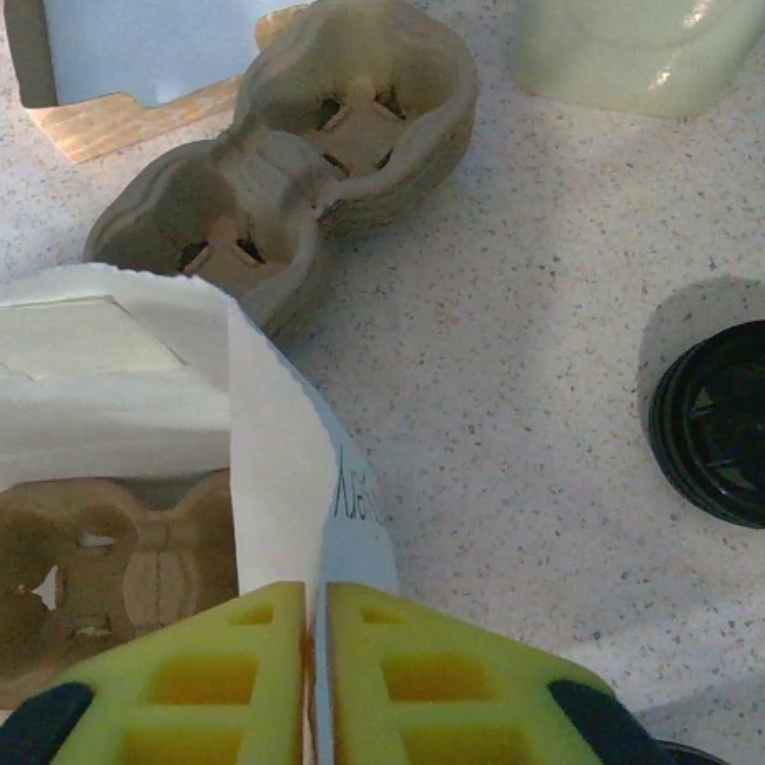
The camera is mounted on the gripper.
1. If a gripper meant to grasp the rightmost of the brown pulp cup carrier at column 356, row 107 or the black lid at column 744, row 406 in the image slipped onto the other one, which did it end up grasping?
the brown pulp cup carrier
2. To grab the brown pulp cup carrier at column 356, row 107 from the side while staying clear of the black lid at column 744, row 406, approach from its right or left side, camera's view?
left
